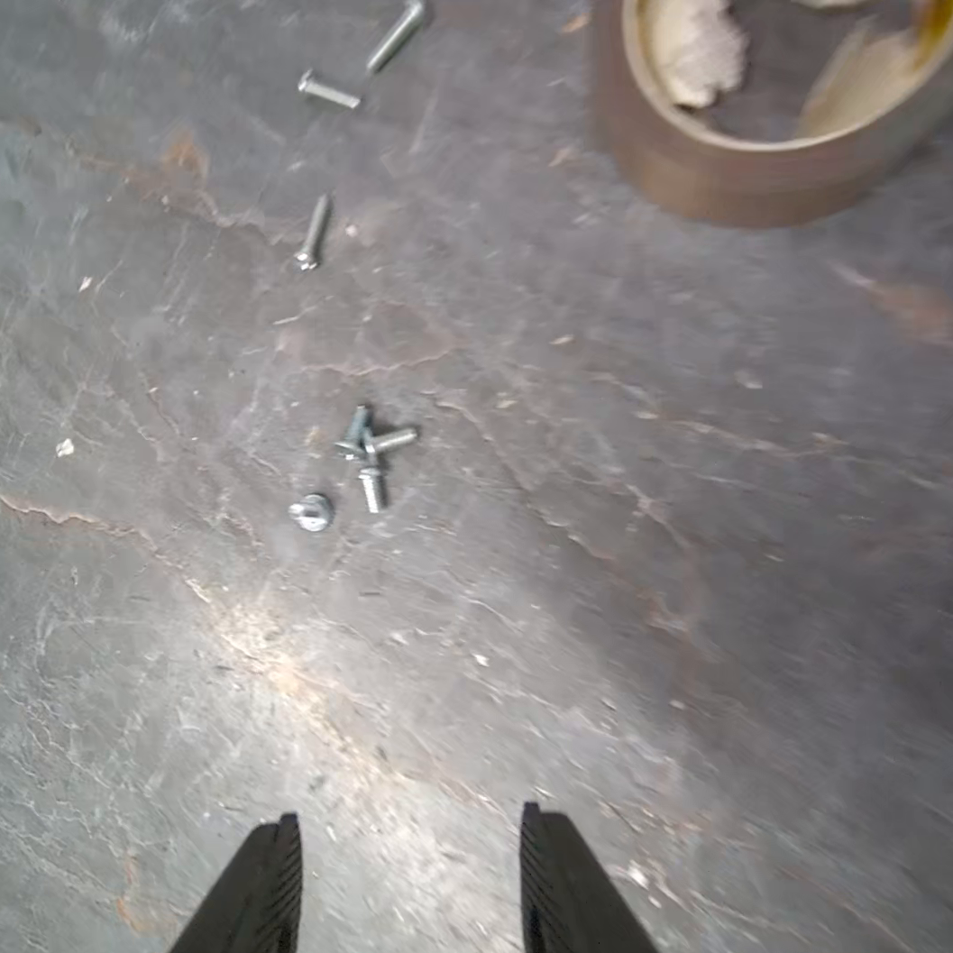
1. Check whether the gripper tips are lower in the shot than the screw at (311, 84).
Yes.
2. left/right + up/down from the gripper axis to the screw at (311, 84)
The gripper should go 1.4 inches left and 4.7 inches up.
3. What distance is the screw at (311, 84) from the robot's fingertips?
I'd put it at 8.8 inches.
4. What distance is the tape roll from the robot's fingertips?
I'd put it at 6.8 inches.
